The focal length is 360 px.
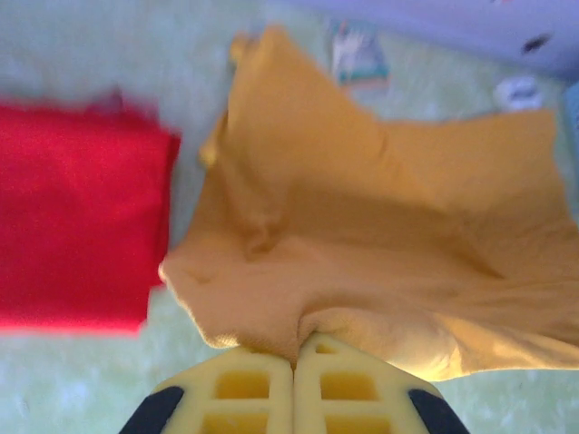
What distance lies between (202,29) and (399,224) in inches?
14.11

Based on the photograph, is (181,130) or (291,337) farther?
(181,130)

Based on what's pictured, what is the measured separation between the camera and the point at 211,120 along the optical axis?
43.9cm

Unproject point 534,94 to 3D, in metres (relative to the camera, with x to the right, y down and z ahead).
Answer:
(0.397, -0.197, 0.570)

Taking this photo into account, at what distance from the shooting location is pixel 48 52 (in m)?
0.405

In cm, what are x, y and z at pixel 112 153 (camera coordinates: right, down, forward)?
(-16.9, -6.0, 33.9)

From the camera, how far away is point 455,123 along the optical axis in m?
0.532

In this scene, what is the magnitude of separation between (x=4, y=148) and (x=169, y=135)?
0.455 feet

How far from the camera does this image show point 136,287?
1.119 feet

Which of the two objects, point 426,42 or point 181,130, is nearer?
point 181,130

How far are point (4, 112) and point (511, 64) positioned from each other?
0.719m

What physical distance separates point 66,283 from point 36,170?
0.106 m

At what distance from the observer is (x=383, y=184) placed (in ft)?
1.460

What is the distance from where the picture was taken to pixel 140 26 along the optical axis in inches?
17.42

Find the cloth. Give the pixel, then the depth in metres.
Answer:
(362,244), 0.414 metres

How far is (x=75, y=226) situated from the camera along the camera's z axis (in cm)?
33.0

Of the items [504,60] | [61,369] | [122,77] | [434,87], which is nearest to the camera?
[61,369]

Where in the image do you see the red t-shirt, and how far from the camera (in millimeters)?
[76,217], 331 millimeters

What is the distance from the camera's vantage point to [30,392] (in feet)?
1.080
